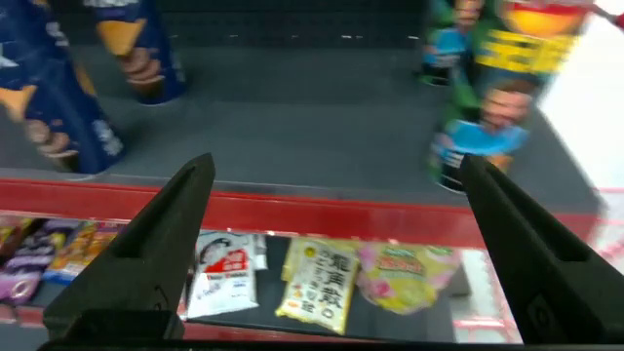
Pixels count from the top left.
[request] What's the front-to-back distance from the spot at pixel (544, 286) to the spot at pixel (275, 160), relative to the camera?
[reply] 9.2 in
[request] Give me the range from the camera to the spot at pixel (237, 304).
[reply] 24.7 in
[request] Now find how far the spot at pixel (237, 304) is from the green-and-black can at (487, 116).
[reply] 22.5 in
[request] I wonder if the green-and-black can at (487, 116) is further away from the camera than the spot at pixel (60, 58).
[reply] no
[request] How much distance separates the camera from the spot at pixel (35, 293)?
[reply] 25.9 in
[request] Depth to the spot at pixel (183, 51), please.
[reply] 19.4 in
[request] Say how far the spot at pixel (98, 21) is from the spot at pixel (60, 58).
[reply] 4.0 in
